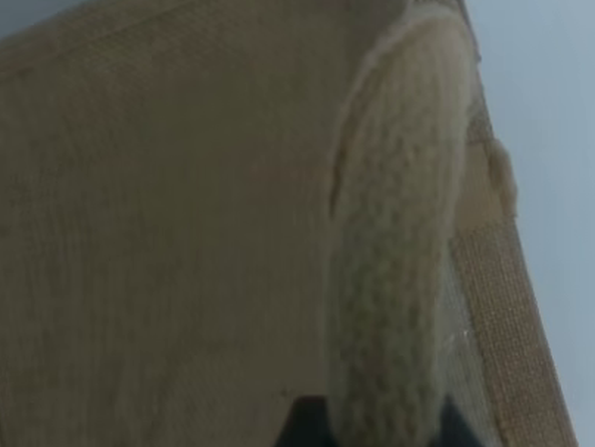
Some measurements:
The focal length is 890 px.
Is it the spot at pixel <404, 387> or the spot at pixel <585, 129> that's closer to the camera? the spot at pixel <404, 387>
Is it the spot at pixel <445, 441> or the spot at pixel <582, 170> that's closer to the camera? the spot at pixel <445, 441>
In this picture, how far from the camera is the spot at pixel <533, 80>? approx. 36.2 centimeters
How far back from the lens is the spot at pixel <548, 98>? approx. 36.2 centimeters
For this image, determine the depth of the spot at pixel <553, 24>. approx. 36.6 centimeters
